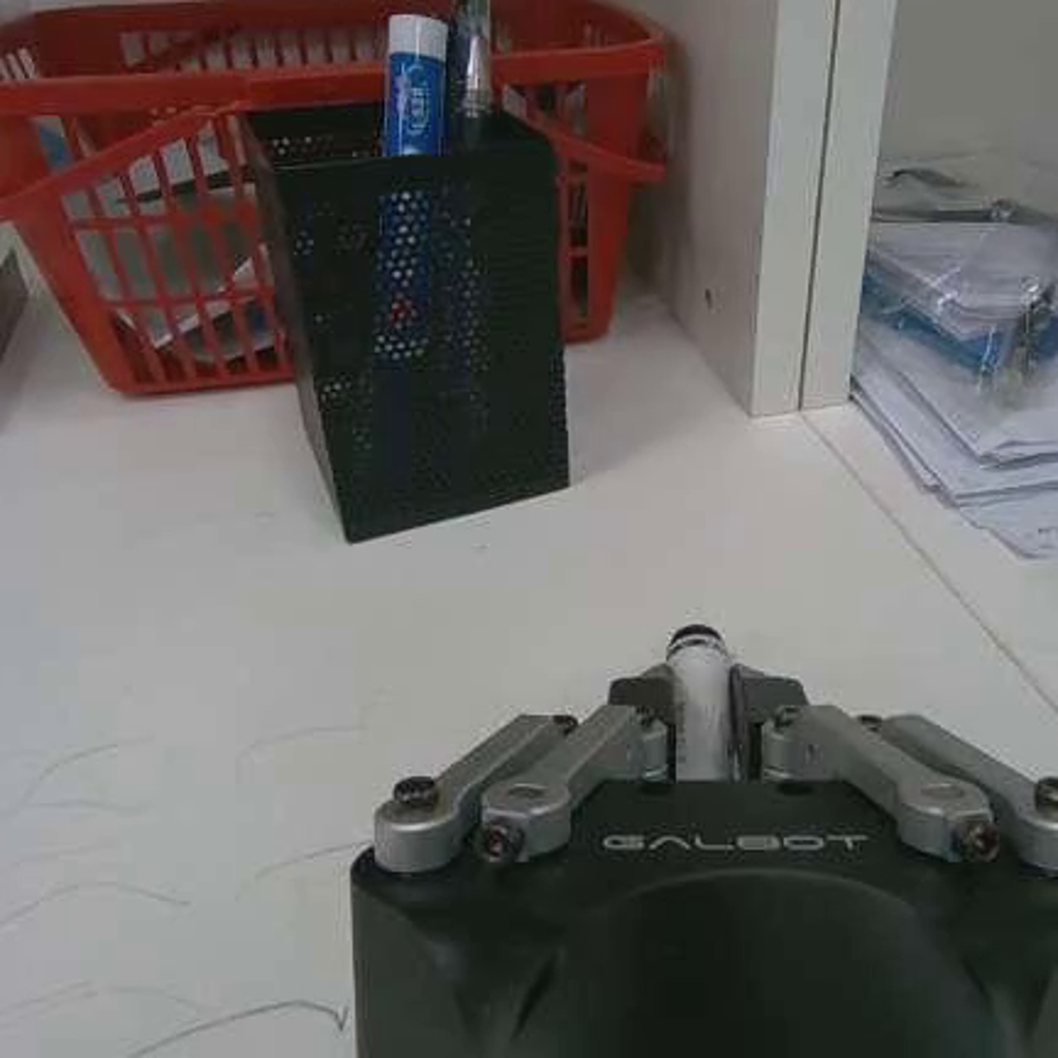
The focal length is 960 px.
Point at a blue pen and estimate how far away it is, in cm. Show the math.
Position in the image: (417, 79)
Endpoints: (386, 85), (448, 86)
Apparent size = sqrt((448 - 386)**2 + (86 - 85)**2) = 62 px
Physical size ~ 1.7 cm
Depth = focal length * physical size / apparent size = 960 * 1.7 / 62 = 26.3 cm
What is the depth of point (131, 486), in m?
0.306
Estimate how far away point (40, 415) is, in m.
0.345
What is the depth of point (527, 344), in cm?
27.5
